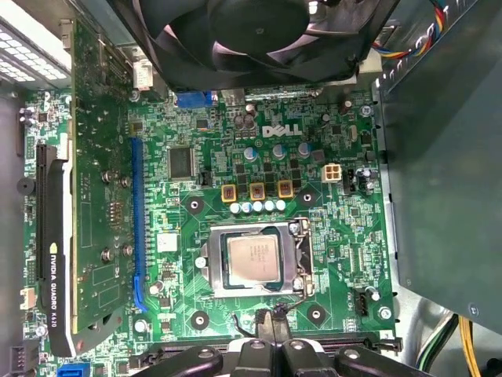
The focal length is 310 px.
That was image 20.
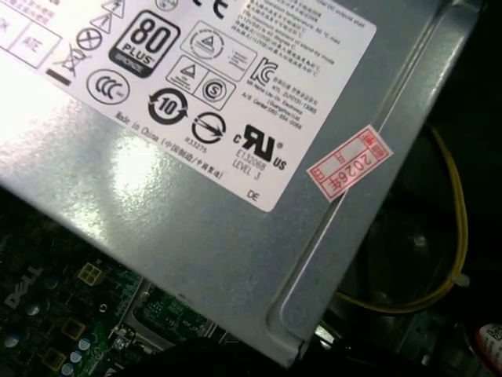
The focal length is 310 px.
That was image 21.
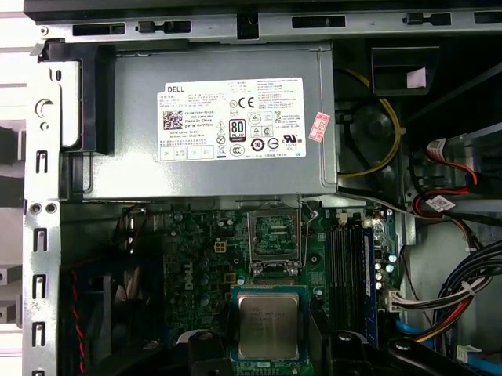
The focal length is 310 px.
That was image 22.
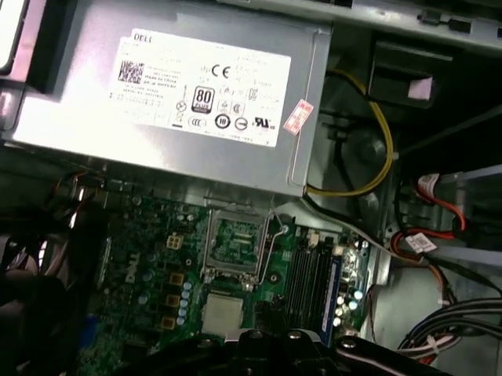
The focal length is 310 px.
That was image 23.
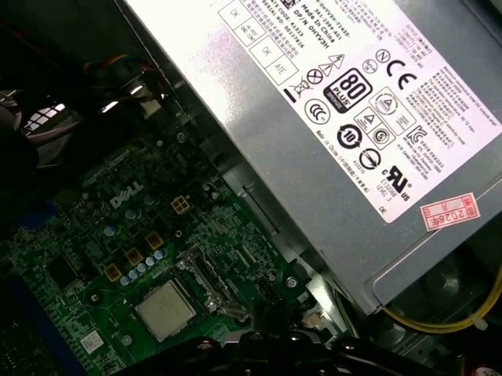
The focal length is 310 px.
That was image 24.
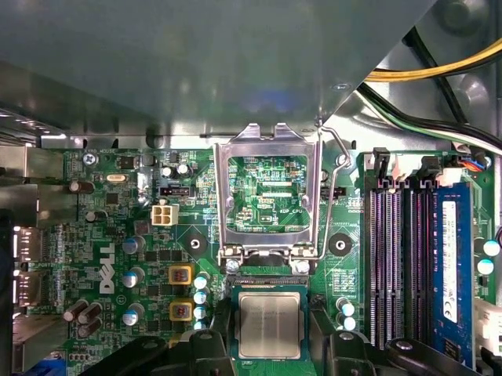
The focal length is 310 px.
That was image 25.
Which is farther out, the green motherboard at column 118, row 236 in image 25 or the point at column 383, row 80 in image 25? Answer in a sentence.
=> The green motherboard at column 118, row 236 in image 25 is further.
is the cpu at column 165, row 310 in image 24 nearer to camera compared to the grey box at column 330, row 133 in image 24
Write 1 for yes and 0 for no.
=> 0
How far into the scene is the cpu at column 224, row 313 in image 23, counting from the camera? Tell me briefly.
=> 26.1 cm, roughly.
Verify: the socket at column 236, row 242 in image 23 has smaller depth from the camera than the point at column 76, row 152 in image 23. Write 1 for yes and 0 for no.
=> 0
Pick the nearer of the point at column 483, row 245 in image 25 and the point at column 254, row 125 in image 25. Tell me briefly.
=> The point at column 254, row 125 in image 25, I think.
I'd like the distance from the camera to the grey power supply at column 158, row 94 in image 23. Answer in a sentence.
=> The depth is 13.7 cm.
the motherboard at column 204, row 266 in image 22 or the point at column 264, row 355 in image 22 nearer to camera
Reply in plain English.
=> The point at column 264, row 355 in image 22, by the look of it.
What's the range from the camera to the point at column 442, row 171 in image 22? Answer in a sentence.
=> That's 30.4 cm.
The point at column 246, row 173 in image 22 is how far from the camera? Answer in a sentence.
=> I'd estimate 16.2 cm.
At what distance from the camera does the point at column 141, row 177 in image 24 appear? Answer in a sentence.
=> The depth is 22.8 cm.
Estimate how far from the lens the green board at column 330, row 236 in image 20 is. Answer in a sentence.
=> It's roughly 20.3 cm from the lens.
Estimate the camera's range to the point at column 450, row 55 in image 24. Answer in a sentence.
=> It's roughly 8.7 cm from the lens.
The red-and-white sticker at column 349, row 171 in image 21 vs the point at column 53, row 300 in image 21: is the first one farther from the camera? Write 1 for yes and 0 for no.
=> 0
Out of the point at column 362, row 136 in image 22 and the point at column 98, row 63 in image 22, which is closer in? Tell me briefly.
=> Going with the point at column 98, row 63 in image 22.
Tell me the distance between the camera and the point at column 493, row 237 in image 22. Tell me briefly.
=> Approximately 25.0 cm.
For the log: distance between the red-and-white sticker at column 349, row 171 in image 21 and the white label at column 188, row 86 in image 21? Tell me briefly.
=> Looks like 3.2 cm.
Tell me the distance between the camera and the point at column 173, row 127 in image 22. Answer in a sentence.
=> It's 16.4 cm away.
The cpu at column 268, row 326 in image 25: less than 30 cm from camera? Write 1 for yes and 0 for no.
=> 1
